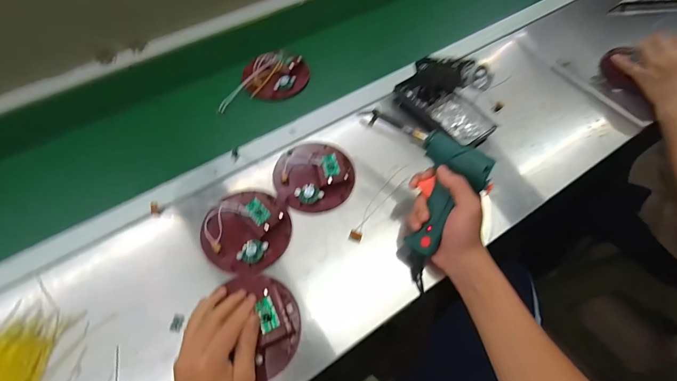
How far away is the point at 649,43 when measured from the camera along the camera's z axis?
63.7cm

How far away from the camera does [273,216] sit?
450 millimetres

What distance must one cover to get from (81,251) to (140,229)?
0.079 meters

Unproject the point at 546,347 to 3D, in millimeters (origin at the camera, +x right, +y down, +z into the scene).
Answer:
(219, 164, 348)

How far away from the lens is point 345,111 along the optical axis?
23.21 inches

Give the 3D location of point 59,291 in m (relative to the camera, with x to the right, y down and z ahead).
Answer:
(-0.357, 0.129, 0.423)

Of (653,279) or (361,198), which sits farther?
(653,279)

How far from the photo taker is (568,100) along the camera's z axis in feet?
2.022

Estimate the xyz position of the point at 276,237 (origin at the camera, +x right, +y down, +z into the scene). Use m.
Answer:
(-0.084, 0.064, 0.449)

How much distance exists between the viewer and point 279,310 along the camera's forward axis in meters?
0.391

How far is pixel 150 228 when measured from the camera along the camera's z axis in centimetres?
47.3

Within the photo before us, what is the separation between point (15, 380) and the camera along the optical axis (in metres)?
0.367

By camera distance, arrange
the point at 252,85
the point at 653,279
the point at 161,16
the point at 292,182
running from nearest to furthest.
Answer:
the point at 292,182
the point at 252,85
the point at 653,279
the point at 161,16

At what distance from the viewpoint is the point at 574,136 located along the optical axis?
555 mm

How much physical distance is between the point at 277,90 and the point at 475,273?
1.460 feet

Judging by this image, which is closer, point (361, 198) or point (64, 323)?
point (64, 323)

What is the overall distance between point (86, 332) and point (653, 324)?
151.6 centimetres

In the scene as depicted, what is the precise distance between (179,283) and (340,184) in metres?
0.251

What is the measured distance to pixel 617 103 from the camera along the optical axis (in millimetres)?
626

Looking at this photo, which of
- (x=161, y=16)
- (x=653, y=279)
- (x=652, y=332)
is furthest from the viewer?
(x=652, y=332)

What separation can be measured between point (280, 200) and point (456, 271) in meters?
0.257

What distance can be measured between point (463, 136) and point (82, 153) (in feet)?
2.897

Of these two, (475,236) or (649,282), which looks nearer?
(475,236)
